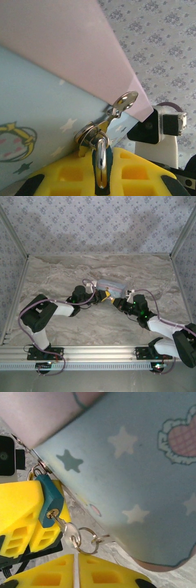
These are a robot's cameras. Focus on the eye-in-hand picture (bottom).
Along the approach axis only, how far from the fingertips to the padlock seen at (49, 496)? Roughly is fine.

roughly 2 cm

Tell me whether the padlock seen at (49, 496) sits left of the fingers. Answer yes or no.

yes

